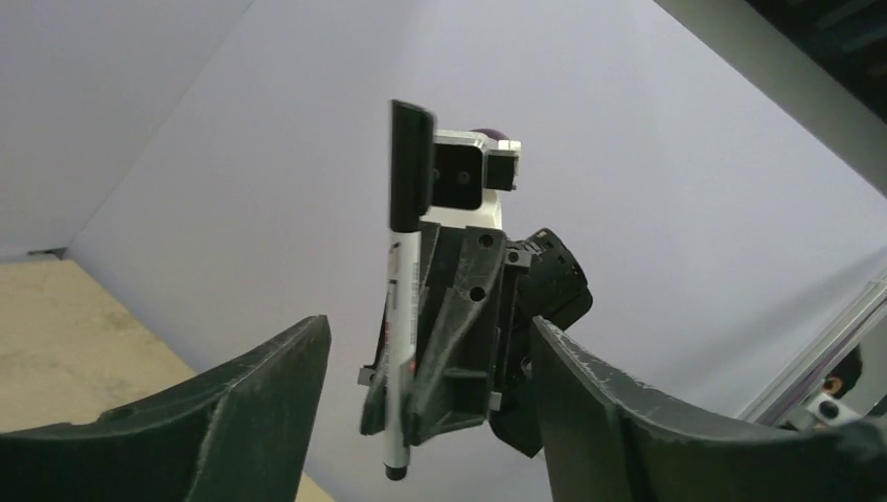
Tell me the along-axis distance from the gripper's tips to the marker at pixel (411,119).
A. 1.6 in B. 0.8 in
A
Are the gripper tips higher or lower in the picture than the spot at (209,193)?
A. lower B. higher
A
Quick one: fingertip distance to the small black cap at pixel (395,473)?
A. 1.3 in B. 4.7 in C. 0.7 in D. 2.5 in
D
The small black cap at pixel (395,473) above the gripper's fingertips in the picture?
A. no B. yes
A
